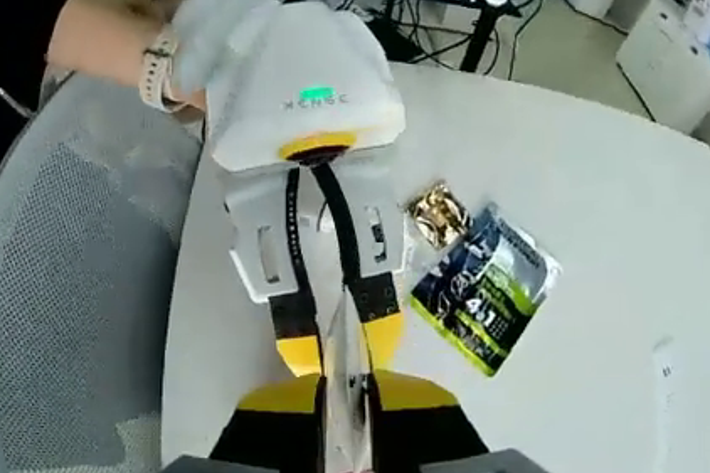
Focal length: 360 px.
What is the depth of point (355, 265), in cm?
16.9
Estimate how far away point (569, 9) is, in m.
2.46
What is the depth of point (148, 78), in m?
0.18
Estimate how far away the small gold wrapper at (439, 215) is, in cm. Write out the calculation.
True size: about 6.1 cm
Edge pixels: (422, 193), (457, 238)
Size in pixels = sqrt((457 - 422)^2 + (238 - 193)^2) = 57 px
Depth = focal length * true size / size in pixels = 360 * 6.1 / 57 = 38.5 cm
